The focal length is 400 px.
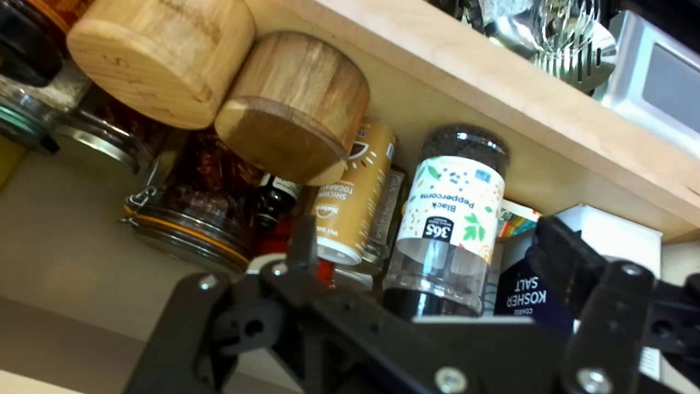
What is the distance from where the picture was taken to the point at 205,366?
0.082 meters

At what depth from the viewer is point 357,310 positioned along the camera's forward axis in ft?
0.295

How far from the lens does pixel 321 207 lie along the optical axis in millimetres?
299

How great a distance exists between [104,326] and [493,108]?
41.6 centimetres

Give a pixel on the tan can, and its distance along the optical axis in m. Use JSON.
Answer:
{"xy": [361, 188], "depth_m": 0.302}

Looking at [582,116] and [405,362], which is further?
[582,116]

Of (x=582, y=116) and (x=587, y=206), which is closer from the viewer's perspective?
(x=582, y=116)

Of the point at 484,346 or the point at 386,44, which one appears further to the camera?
the point at 386,44

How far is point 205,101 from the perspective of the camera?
238mm

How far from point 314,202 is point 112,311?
26.1 cm

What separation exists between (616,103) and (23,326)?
2.351 ft

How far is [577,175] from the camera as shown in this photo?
1.000ft

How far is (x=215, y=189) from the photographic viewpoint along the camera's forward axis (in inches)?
14.55

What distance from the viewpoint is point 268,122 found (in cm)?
24.7

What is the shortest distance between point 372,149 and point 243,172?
0.473ft

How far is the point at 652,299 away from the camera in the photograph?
3.89 inches

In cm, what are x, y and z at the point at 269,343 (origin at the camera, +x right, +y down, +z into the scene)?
(-2.4, 4.2, 11.6)

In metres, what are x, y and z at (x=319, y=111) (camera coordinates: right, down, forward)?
(-0.021, -0.053, 0.247)
